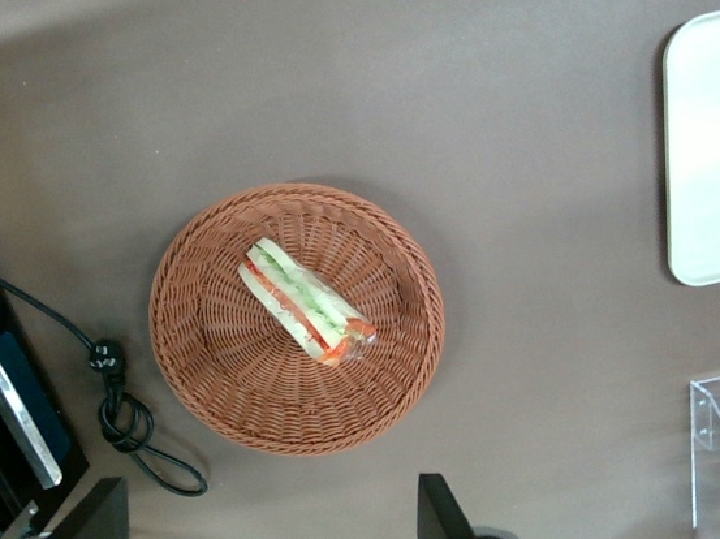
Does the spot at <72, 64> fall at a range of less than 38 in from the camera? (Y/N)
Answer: Y
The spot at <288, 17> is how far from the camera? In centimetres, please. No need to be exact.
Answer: approx. 47 cm
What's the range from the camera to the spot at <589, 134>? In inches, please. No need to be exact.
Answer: approx. 20 in
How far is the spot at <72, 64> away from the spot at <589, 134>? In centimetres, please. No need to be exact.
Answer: approx. 50 cm
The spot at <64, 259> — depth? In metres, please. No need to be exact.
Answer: approx. 0.52 m
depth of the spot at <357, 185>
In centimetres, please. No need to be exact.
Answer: approx. 51 cm
